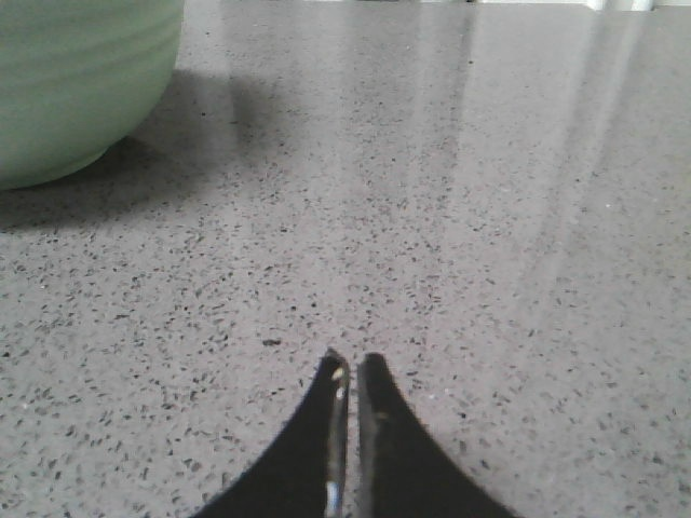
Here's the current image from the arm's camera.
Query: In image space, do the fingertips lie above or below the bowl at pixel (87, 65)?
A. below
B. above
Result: A.
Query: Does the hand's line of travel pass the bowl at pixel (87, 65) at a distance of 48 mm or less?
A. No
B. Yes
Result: A.
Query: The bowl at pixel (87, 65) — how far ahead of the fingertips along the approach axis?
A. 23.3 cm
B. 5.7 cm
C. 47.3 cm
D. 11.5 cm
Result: D.
